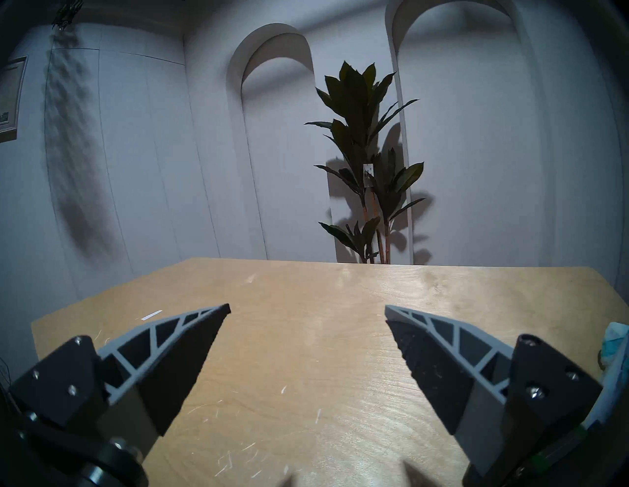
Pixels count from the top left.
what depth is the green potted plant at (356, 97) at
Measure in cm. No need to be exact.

about 110 cm

